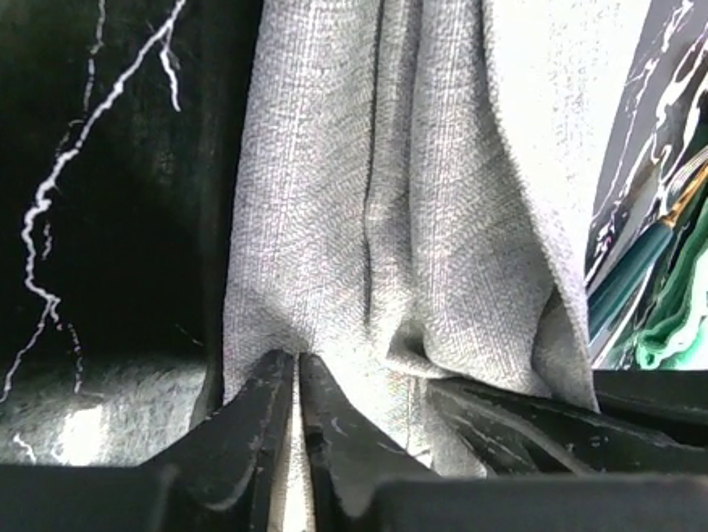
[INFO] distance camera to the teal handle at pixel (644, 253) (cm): 29.3
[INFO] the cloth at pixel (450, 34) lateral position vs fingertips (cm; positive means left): -2.8
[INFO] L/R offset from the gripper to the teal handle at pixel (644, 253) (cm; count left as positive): -16.2
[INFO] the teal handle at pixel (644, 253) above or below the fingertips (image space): above
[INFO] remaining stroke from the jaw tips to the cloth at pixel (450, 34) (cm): 2.5
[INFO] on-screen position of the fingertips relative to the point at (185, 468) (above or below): above
